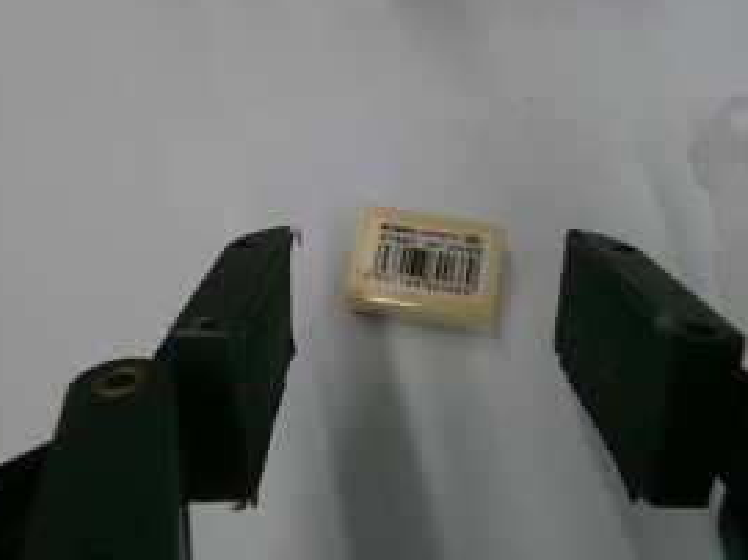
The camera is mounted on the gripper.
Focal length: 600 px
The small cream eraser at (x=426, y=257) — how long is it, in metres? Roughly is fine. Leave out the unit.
0.03
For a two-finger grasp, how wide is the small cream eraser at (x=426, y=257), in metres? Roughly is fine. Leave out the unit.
0.02
